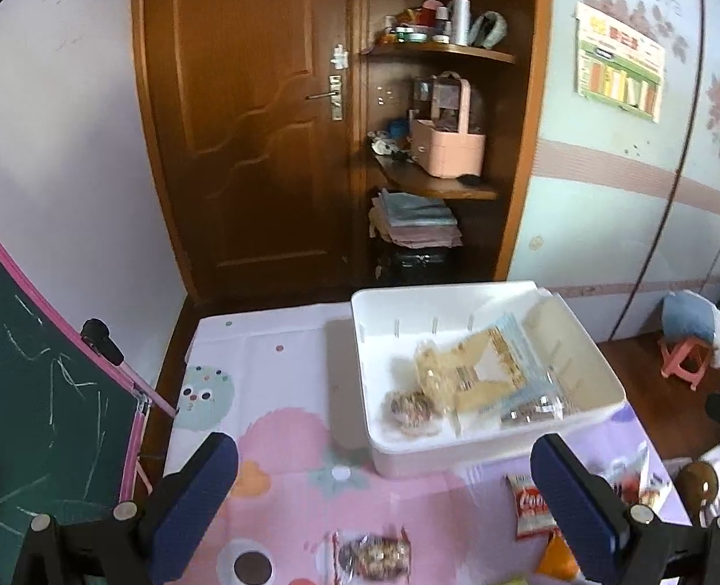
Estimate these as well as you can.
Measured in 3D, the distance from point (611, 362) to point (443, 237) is 1.01 m.
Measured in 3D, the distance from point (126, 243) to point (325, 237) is 0.88 m.
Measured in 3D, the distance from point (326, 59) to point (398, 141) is 0.45 m.
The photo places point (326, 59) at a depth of 1.16 m.
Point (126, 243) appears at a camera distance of 1.09 m.
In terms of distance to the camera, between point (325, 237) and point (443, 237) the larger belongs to point (325, 237).
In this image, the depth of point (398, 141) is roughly 1.25 m.
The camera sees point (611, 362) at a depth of 1.33 m.
